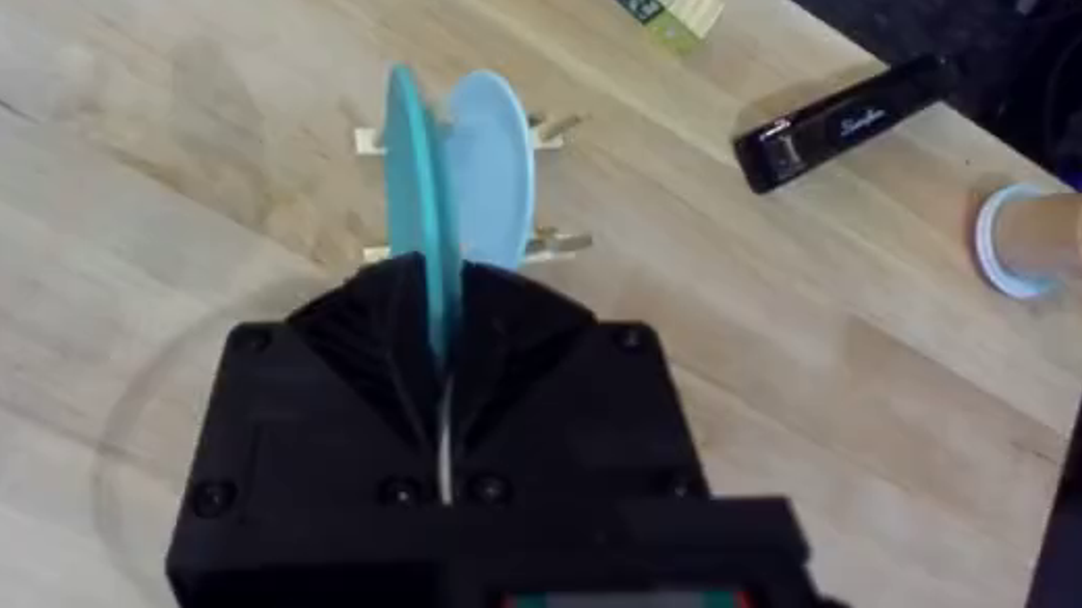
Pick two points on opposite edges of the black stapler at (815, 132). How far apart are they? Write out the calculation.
Real size ~ 16.3 cm
Opposite edges: (743, 169), (949, 66)
Size in the image = sqrt((949 - 743)**2 + (169 - 66)**2) = 230 px
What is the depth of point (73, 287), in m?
0.39
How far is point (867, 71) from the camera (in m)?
0.55
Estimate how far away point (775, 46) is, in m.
0.53
